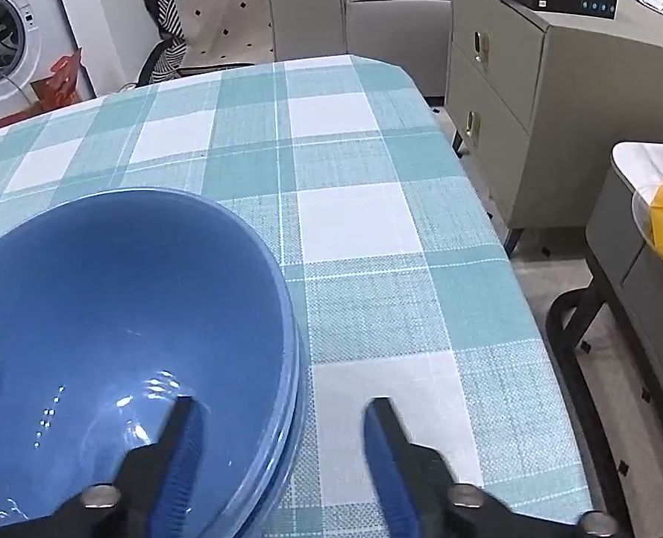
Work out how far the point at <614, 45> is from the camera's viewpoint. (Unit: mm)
About 494 mm.
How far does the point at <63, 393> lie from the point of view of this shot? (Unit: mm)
The camera is 176 mm from the point at <63, 393>.
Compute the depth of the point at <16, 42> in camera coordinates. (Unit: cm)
Somewhere near 110.4 cm.
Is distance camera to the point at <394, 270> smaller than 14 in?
yes
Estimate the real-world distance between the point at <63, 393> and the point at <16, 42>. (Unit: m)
My estimate is 1.525 m.
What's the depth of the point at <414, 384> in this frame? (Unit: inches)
It's about 8.9 in away.
